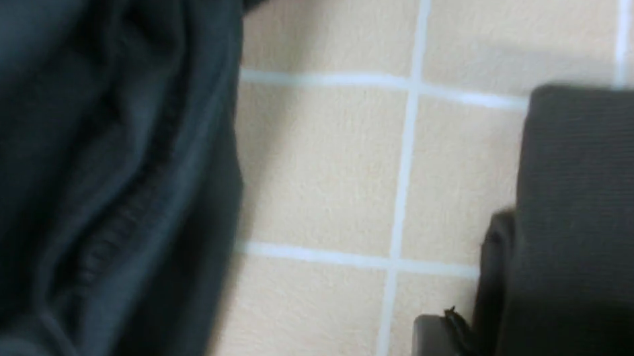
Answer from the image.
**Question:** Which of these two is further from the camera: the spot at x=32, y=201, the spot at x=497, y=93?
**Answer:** spot at x=497, y=93

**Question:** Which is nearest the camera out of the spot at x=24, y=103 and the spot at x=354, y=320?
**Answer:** spot at x=24, y=103

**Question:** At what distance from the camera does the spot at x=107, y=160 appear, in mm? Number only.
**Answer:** 112

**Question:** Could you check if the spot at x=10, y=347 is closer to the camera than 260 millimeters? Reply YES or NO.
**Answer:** YES

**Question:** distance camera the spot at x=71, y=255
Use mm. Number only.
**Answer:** 113

